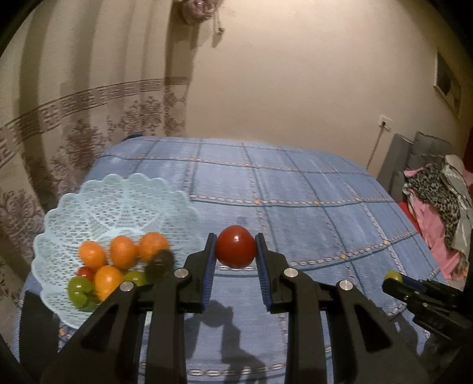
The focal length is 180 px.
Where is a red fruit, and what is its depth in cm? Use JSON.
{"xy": [235, 245], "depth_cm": 10.3}
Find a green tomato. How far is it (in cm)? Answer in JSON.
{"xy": [138, 278], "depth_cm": 15.2}
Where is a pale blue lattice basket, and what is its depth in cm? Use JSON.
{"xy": [135, 206], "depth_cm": 23.8}
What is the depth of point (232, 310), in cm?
16.8
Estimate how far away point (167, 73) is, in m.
0.823
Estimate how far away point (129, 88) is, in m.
0.454
